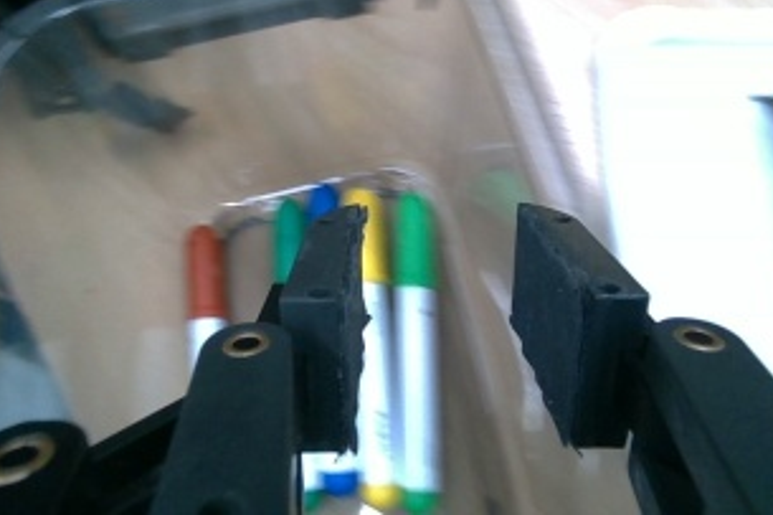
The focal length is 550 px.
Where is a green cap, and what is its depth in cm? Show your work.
Pixel: (416, 244)
Edge pixels: (414, 194), (414, 285)
Span in pixels = 285 - 194 = 91 px
Physical span ≈ 4.3 cm
Distance = focal length × physical span / span in pixels = 550 × 4.3 / 91 = 26.0 cm
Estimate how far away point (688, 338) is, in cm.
7.1
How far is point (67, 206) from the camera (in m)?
0.291
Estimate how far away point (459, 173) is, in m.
0.282
